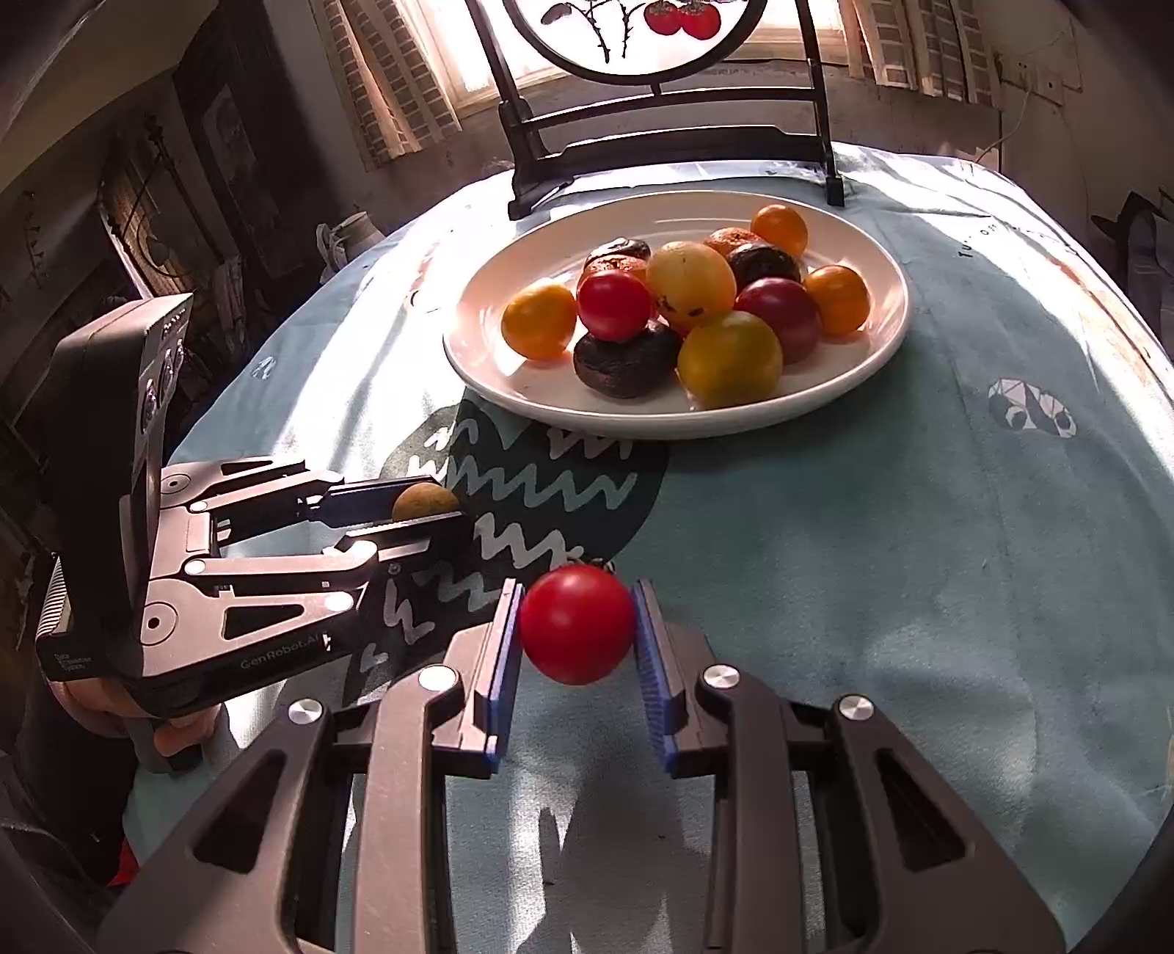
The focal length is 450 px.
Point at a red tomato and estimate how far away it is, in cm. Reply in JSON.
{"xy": [578, 622], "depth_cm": 10.1}
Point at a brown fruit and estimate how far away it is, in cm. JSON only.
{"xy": [424, 501], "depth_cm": 17.6}
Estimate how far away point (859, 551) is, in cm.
12.8
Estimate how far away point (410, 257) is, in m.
0.43
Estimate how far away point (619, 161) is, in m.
0.42
